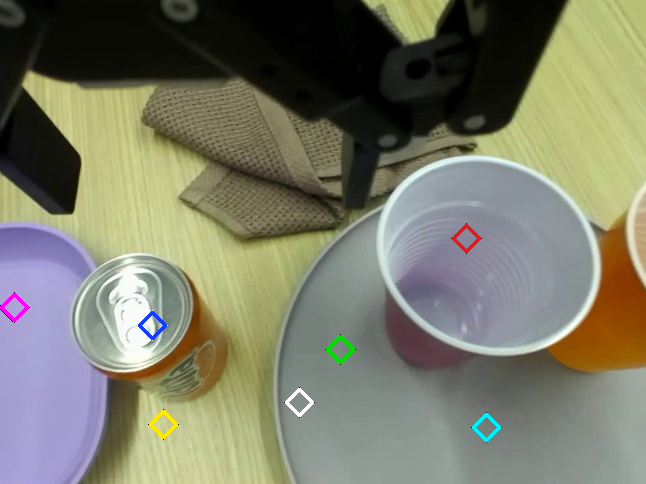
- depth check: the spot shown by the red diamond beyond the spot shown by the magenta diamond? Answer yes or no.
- no
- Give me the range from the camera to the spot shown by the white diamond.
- The spot shown by the white diamond sits about 11.5 inches away.
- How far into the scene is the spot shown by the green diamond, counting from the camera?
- It's roughly 12.1 inches from the lens.
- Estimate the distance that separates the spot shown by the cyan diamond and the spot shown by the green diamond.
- Best guess: 3.8 inches.
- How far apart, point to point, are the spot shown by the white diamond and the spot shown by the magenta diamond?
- approx 7.6 inches
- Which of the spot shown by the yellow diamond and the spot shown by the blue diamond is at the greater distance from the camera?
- The spot shown by the yellow diamond is more distant.
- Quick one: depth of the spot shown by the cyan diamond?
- That's 11.6 inches.
